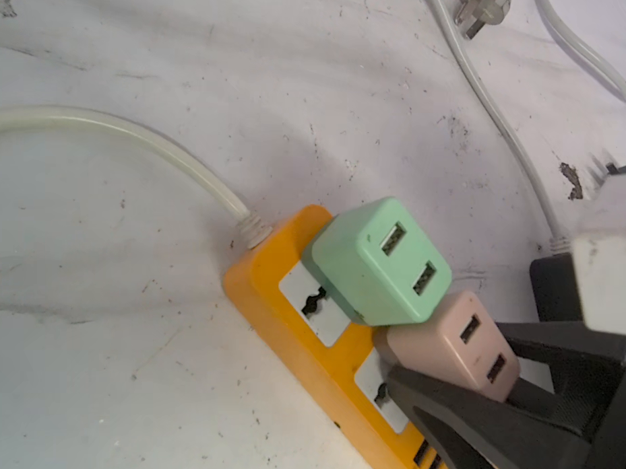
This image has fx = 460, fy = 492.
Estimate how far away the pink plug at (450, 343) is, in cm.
16.8
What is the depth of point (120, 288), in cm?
18.2
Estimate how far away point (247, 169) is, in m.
0.218
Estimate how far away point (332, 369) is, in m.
0.189
